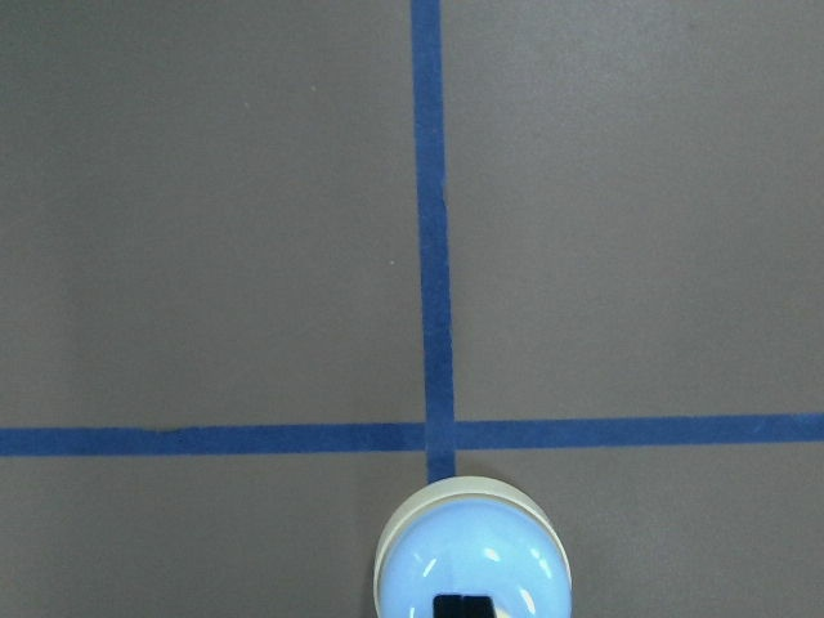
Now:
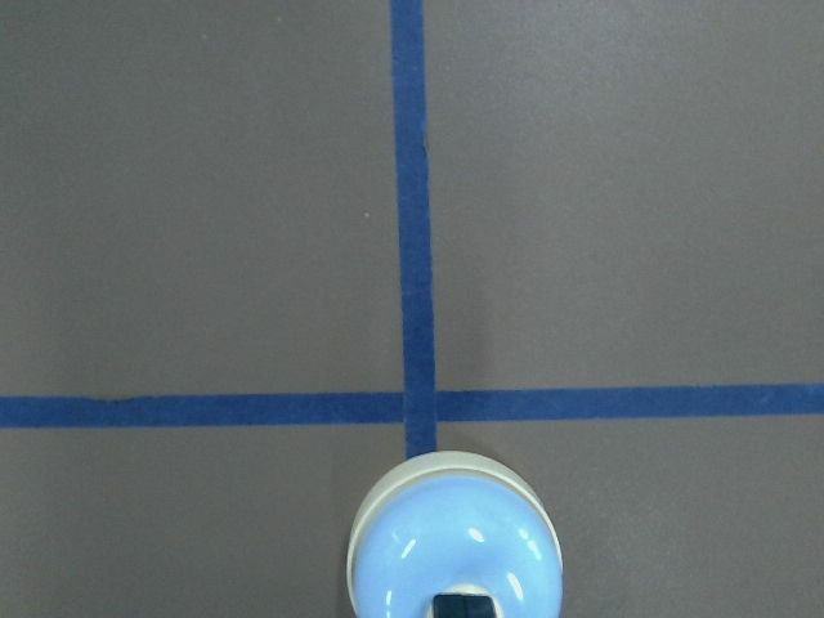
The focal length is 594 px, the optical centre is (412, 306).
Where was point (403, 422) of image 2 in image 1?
[425, 450]
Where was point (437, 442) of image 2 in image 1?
[456, 468]
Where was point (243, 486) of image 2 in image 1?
[280, 508]
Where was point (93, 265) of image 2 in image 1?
[145, 309]
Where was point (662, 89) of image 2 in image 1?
[659, 147]
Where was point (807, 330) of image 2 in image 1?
[796, 365]
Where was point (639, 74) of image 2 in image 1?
[638, 133]
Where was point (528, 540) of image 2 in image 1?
[539, 559]
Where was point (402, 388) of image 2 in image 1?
[424, 418]
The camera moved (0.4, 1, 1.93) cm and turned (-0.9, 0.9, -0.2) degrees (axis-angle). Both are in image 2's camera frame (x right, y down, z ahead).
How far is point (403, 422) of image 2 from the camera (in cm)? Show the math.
In image 1: (425, 450)
Lens distortion: small
Corrected for the turn = (425, 450) rotated by (0.9, -0.9, 0.2) degrees = (415, 440)
Shift in y = 440 - 422 = 18 px
Pixels from centre = 440 - 306 = 134 px
Depth = (focal length * move down - pixels from centre * move ahead) / shift = (594 * 1 - 134 * 1.93) / 18 = (594 - 258.62) / 18 = 335.38 / 18 = 18.6 cm
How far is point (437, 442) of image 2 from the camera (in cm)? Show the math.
In image 1: (456, 468)
Lens distortion: small
Corrected for the turn = (456, 468) rotated by (0.9, -0.9, 0.2) degrees = (446, 458)
Shift in y = 458 - 442 = 16 px
Pixels from centre = 458 - 306 = 152 px
Depth = (focal length * move down - pixels from centre * move ahead) / shift = (594 * 1 - 152 * 1.93) / 16 = (594 - 293.36) / 16 = 300.64 / 16 = 18.8 cm
